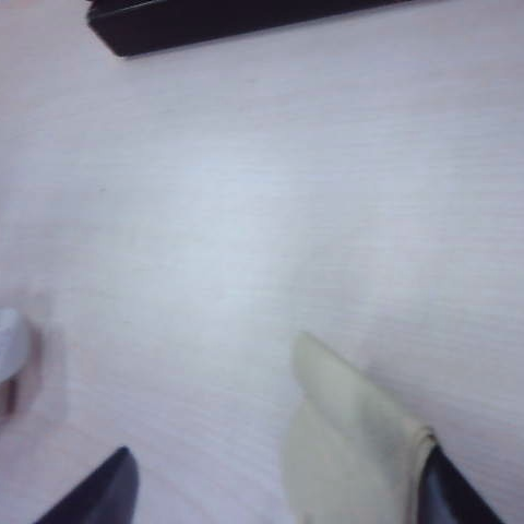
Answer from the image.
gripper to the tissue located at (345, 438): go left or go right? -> Right.
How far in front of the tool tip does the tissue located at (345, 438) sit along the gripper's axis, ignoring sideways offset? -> ~1.7 in.
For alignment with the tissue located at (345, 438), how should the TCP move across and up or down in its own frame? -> 0.5 in right, 1.9 in down.
